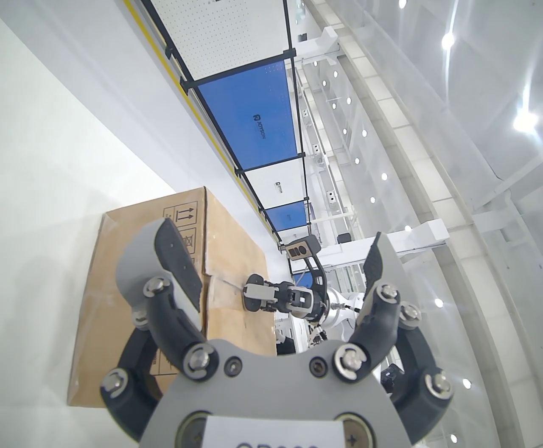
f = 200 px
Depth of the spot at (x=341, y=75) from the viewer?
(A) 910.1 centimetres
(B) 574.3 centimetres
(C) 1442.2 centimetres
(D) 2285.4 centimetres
(A) 910.1 centimetres
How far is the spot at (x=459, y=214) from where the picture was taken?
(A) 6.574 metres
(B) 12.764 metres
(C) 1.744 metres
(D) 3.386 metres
(A) 6.574 metres
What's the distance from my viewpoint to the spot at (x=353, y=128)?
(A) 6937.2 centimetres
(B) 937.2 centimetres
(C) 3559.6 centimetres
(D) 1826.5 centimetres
(B) 937.2 centimetres
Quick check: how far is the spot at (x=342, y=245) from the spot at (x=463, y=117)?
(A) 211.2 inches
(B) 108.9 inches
(A) 211.2 inches
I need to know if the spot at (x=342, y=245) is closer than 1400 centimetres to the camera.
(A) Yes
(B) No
(A) Yes
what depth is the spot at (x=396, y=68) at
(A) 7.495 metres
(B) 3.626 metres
(A) 7.495 metres
